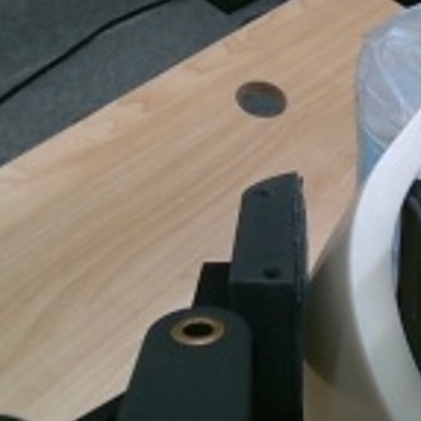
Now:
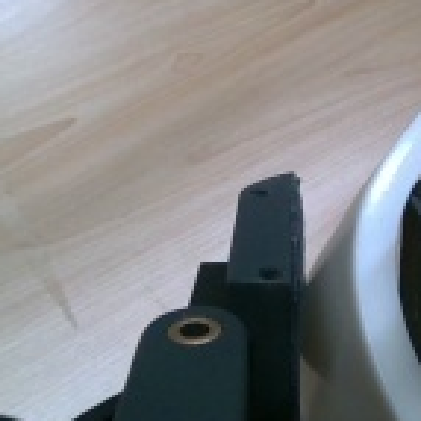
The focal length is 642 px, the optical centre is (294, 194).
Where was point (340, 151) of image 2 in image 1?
out of view
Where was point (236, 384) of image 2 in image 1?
on the gripper
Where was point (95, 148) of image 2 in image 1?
out of view
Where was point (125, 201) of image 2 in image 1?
out of view
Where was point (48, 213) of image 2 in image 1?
out of view
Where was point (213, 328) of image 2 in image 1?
on the gripper
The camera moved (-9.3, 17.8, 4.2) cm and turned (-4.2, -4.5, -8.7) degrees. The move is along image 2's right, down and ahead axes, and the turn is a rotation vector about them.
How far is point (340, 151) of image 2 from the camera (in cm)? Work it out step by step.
In image 1: out of view, so can't triangulate
Depth: about 35.5 cm
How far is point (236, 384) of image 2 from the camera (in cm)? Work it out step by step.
In image 1: it moves with the camera, so can't triangulate
Depth: about 6.4 cm
